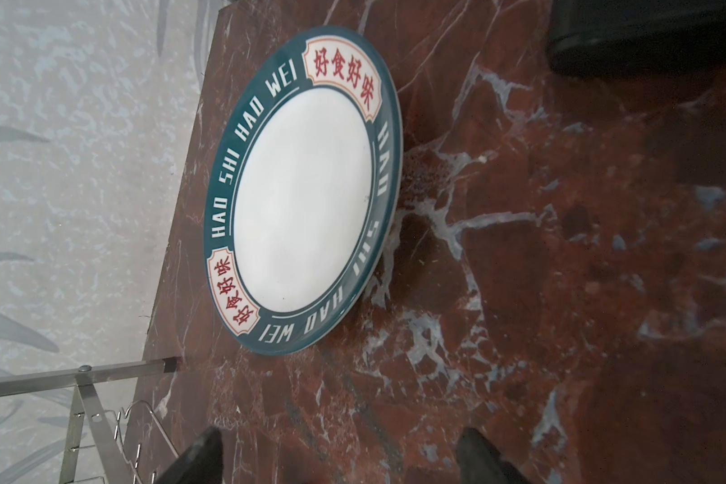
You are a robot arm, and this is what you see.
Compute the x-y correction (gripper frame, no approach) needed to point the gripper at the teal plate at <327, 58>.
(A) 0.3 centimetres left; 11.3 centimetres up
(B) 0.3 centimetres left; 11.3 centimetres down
A
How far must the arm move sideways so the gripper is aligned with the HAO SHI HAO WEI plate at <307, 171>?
1.8 centimetres left
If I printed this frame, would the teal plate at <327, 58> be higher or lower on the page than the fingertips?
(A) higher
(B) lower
A
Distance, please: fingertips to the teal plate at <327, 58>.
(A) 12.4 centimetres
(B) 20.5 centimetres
B
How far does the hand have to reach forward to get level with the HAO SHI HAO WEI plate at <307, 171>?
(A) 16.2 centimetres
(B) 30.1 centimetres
A
